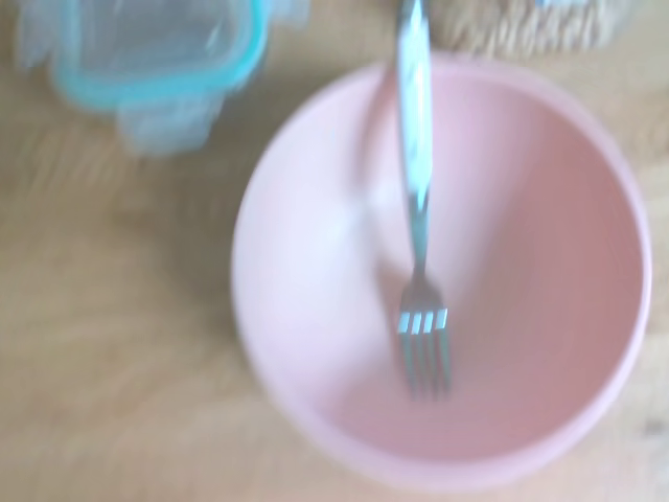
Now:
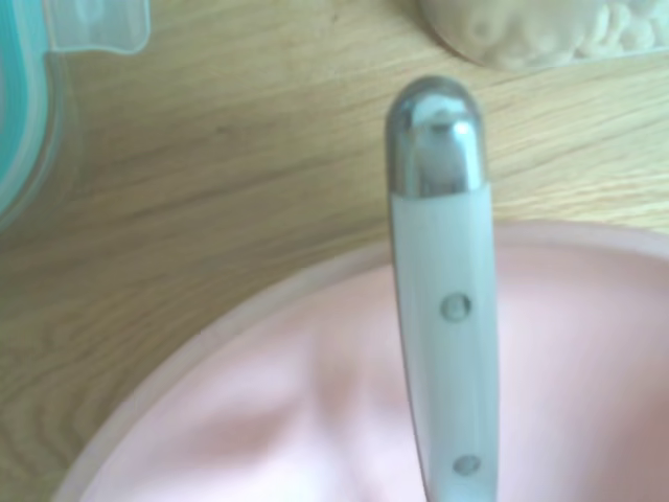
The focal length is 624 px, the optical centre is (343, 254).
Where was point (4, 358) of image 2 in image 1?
[208, 173]
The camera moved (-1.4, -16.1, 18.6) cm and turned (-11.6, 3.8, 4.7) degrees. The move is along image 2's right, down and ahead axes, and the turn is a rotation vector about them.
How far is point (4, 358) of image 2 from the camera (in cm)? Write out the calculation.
Same point in image 1: (208, 173)
Lens distortion: small
Without the rotation = (208, 173) rotated by (11.6, -3.8, -4.7) degrees = (144, 51)
Shift in y = 51 - 358 = -307 px
Pixels from centre = 51 - 254 = -203 px
Depth = (focal length × move down - pixels from centre × move ahead) / shift = (624 × (-16.1) - (-203) × 18.6) / (-307) = (-10046.4 - (-3775.8)) / (-307) = -6270.6 / (-307) = 20.4 cm
